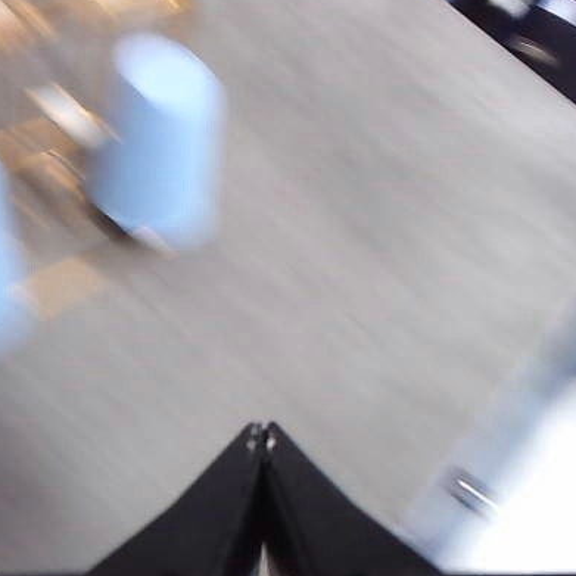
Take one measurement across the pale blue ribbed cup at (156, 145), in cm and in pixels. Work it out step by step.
True size ≈ 13.2 cm
Opposite edges: (149, 233), (165, 39)
Size in pixels = √((165 − 149)² + (233 − 39)²) = 195 px
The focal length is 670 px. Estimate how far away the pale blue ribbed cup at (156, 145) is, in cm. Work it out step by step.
Depth = focal length × true size / size in pixels = 670 × 13.2 / 195 = 45.4 cm
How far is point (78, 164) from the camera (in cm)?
55.3
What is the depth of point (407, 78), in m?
0.771
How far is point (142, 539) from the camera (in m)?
0.087
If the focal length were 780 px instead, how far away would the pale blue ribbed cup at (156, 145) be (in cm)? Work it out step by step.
Depth = focal length × true size / size in pixels = 780 × 13.2 / 195 = 52.8 cm
